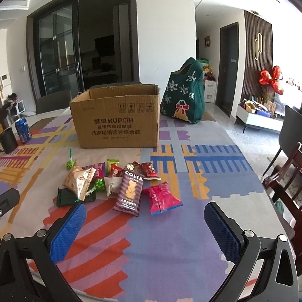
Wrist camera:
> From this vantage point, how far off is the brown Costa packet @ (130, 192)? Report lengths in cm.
About 24 cm.
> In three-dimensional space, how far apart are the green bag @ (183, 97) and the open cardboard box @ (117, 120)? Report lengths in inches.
About 10 in.
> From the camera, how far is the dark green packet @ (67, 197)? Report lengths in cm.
About 23 cm.
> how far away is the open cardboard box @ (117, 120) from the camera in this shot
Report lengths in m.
About 0.33 m.
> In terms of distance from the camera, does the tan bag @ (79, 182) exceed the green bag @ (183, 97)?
No.
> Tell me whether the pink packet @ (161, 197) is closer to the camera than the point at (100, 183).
Yes.
